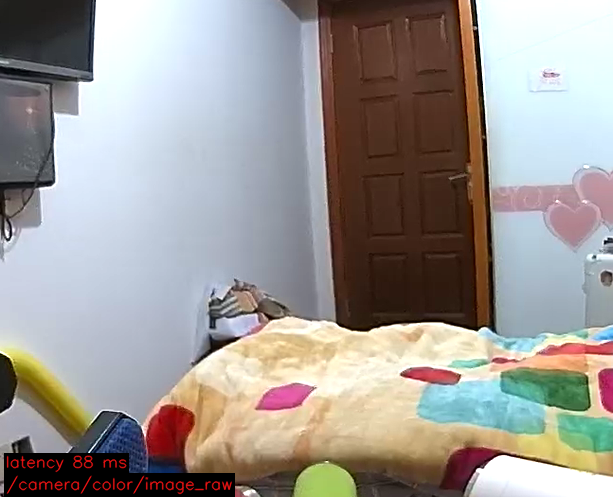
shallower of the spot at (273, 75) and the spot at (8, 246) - The spot at (8, 246).
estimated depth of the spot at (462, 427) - 2.4 feet.
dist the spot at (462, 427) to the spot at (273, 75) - 8.0 feet.
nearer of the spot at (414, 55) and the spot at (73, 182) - The spot at (73, 182).
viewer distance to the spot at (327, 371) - 3.3 feet.
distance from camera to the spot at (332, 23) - 10.2 feet.
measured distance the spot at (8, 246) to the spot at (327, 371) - 3.3 feet.
